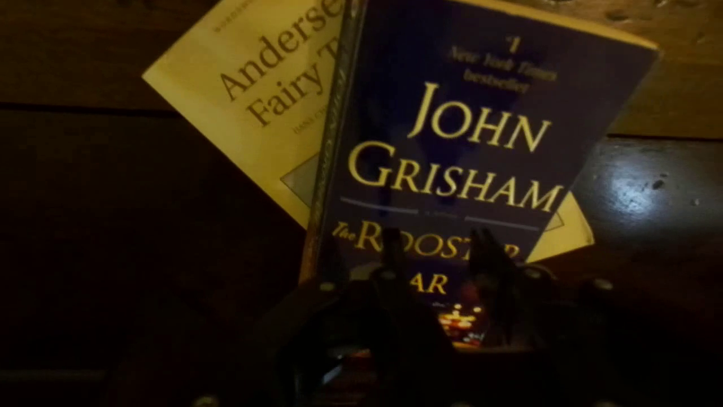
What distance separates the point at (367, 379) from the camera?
About 35.1 centimetres.
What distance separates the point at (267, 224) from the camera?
About 25.5 centimetres.
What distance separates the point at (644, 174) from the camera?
About 24.0 centimetres.
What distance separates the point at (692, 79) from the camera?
About 21.0 centimetres.
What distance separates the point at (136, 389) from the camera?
About 22.3 centimetres.
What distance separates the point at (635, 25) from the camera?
About 19.6 centimetres.
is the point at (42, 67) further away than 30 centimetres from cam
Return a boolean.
false
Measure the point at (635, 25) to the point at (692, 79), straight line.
That's roughly 4.5 centimetres.
